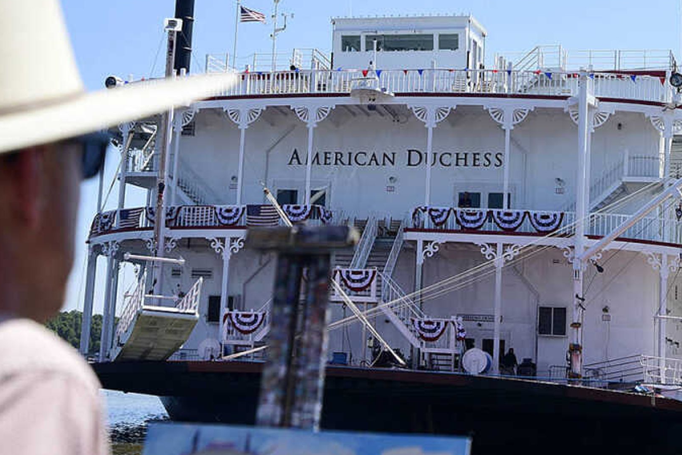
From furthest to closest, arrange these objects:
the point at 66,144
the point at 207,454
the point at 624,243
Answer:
the point at 624,243 > the point at 207,454 > the point at 66,144

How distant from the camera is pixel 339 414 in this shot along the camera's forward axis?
24345 mm

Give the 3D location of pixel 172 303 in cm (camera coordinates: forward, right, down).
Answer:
(2825, -377, 168)

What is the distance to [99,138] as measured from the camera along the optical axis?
1916 millimetres

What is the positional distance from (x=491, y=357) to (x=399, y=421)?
3.23 metres

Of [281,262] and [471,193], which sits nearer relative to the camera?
[281,262]

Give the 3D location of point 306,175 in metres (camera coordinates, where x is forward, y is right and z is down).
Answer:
(28.57, -0.78, -1.22)

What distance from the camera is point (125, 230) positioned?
95.7 ft

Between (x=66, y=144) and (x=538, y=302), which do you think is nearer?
(x=66, y=144)

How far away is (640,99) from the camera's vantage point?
2719 centimetres

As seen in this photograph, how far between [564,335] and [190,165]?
1029 centimetres

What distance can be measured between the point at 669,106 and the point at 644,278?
3899 millimetres

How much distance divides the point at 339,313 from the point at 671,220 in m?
7.37

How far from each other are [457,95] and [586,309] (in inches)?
220

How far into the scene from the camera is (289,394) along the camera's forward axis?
349 cm

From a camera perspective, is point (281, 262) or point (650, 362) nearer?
point (281, 262)

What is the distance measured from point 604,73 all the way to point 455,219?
5183 millimetres

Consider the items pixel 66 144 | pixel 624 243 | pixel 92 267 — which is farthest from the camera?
pixel 92 267

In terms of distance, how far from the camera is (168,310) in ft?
78.9

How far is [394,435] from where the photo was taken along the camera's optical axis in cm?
344

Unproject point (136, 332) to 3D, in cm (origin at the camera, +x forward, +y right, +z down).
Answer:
(2363, -382, 195)

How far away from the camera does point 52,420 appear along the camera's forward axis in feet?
4.51

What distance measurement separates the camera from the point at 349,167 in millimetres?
29527
